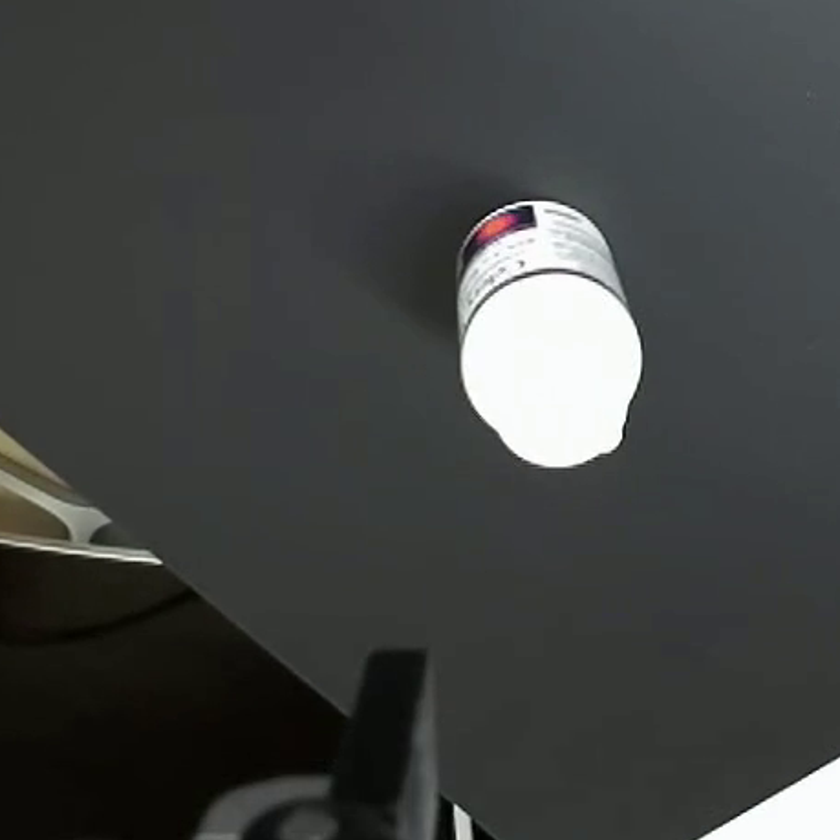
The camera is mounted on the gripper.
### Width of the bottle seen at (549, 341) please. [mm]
Approximately 55 millimetres.

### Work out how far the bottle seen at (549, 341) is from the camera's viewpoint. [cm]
It's roughly 40.0 centimetres from the lens.

